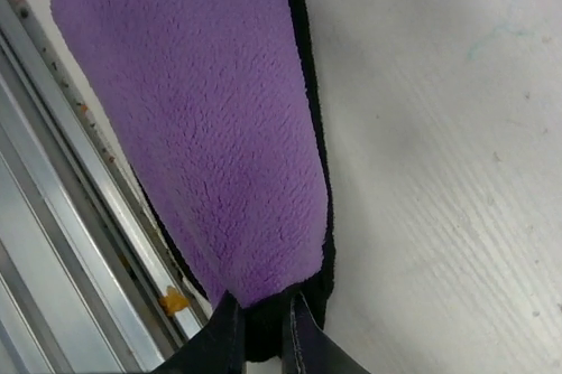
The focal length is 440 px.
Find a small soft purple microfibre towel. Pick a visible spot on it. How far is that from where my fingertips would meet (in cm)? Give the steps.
Where the fingertips would meet: at (265, 299), depth ~ 14.9 cm
Small soft purple microfibre towel: at (186, 54), depth ~ 13.1 cm
Forward = object depth - fingertip depth = 13.1 - 14.9 = -1.8 cm
Right of the fingertips ~ -2.3 cm
Down from the fingertips ~ -7.6 cm
Total distance = sqrt(forward**2 + right**2 + down**2) = sqrt((-1.8)**2 + (-2.3)**2 + (-7.6)**2) = 8.1 cm
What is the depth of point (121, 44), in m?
0.133
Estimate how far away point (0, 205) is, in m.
0.196
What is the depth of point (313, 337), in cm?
10.0
